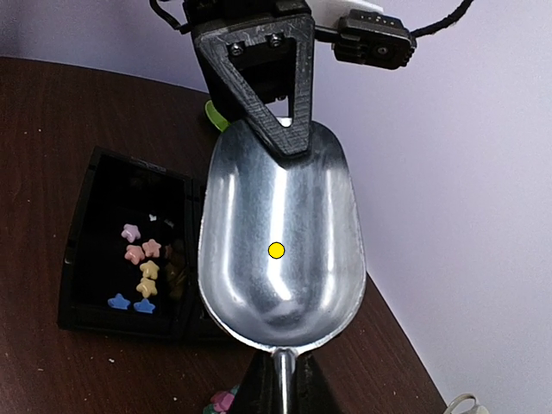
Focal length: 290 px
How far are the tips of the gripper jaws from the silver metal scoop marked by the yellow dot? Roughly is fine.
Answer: 4 centimeters.
